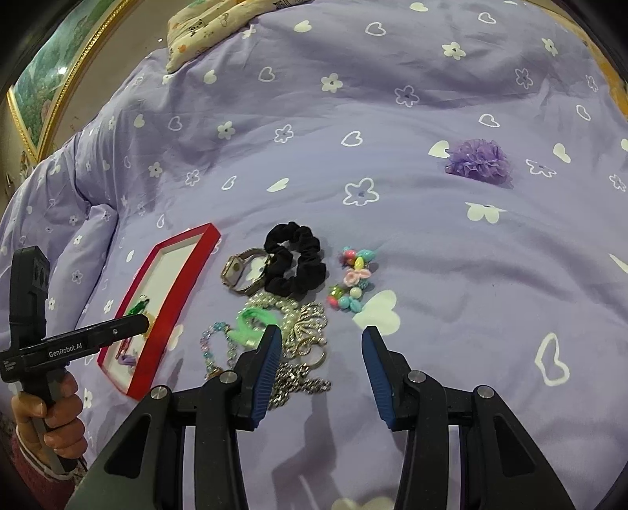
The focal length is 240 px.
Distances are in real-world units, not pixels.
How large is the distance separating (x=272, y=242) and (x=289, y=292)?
0.216 ft

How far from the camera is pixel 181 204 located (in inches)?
18.92

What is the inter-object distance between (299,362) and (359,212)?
0.543 feet

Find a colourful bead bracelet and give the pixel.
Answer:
(351, 281)

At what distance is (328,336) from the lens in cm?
18.5

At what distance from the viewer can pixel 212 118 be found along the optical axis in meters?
0.43

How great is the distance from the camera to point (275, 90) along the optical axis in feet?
1.29

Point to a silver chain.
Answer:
(300, 379)

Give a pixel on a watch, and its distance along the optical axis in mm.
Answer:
[241,271], 281 mm

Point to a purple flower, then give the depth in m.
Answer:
(481, 161), 0.198 m

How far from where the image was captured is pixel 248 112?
422 mm

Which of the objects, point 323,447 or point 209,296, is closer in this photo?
point 323,447

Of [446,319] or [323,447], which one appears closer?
[323,447]

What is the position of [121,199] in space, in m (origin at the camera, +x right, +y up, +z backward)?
(-0.668, 0.235, -0.591)

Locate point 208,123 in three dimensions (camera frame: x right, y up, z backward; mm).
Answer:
(-250, 329, -432)

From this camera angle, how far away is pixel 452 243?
178 mm

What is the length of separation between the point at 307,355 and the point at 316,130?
0.39 metres

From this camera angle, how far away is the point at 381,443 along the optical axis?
115mm

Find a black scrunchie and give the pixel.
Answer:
(296, 265)

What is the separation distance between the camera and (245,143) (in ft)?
1.46

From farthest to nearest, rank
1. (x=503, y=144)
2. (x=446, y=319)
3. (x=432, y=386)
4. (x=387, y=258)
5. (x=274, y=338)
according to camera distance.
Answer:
(x=503, y=144), (x=387, y=258), (x=446, y=319), (x=274, y=338), (x=432, y=386)

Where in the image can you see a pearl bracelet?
(283, 308)

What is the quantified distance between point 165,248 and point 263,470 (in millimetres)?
466
